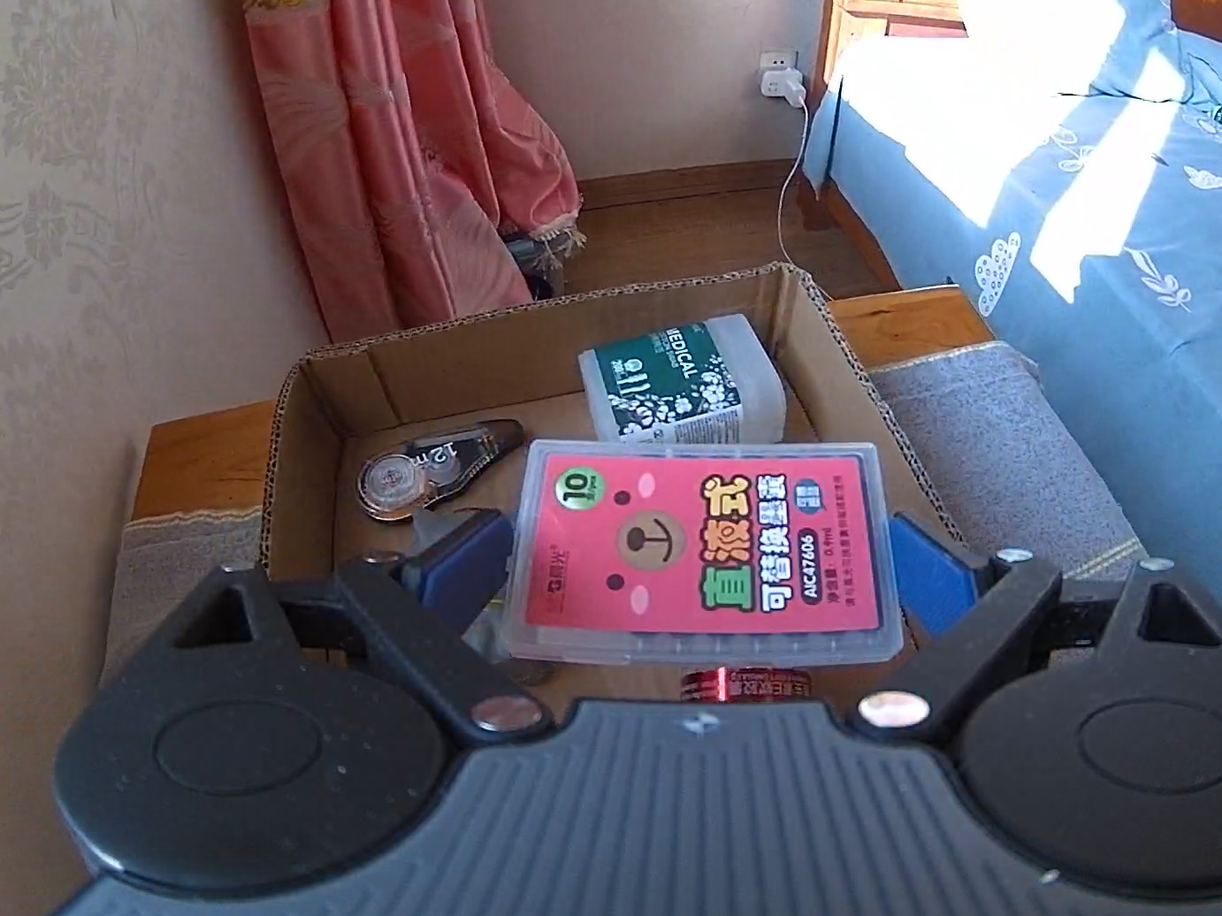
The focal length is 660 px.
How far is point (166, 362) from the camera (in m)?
0.373
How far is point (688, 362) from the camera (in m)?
0.296
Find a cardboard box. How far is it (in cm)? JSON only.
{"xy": [351, 401], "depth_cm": 29.2}
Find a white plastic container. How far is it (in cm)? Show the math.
Location: (705, 381)
Opposite edges: (592, 415), (777, 373)
Apparent size = √((777 - 592)² + (415 - 373)²) = 190 px
Physical size ≈ 8.3 cm
Distance from the camera = focal length · physical size / apparent size = 660 · 8.3 / 190 = 28.8 cm
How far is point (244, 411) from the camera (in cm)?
33.0
